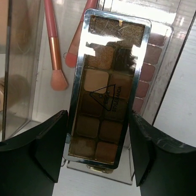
1. What is the real-world size of the long brown eyeshadow palette seen at (105, 85) at its longest? Measure in cm. Number only.
13.1
2. Compared to 2 cm, is the long brown eyeshadow palette seen at (105, 85) wider?
yes
3. Along the viewing direction, how far away is the long brown eyeshadow palette seen at (105, 85)? Measure in cm. Number only.
14.1
